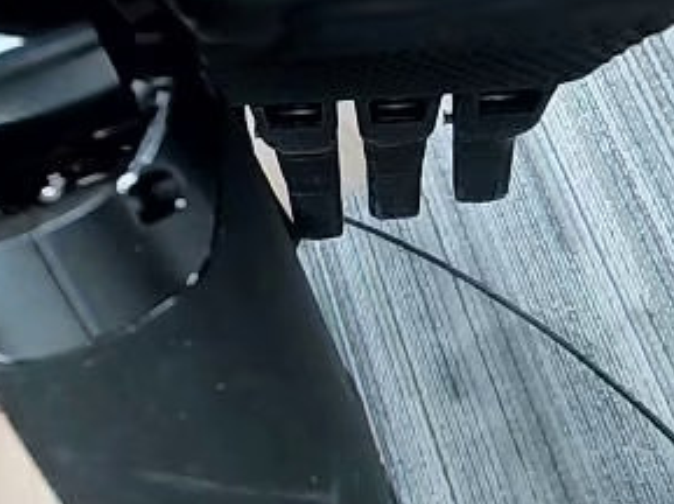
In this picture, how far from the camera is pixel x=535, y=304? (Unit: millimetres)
587 millimetres

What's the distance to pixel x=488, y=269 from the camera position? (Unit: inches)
23.9 inches

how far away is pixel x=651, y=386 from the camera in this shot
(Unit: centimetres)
54.4 centimetres

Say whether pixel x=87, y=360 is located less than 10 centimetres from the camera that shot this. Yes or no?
yes

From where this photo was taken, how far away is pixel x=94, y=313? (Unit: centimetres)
5.8 centimetres

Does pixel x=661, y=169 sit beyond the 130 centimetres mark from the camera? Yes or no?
no

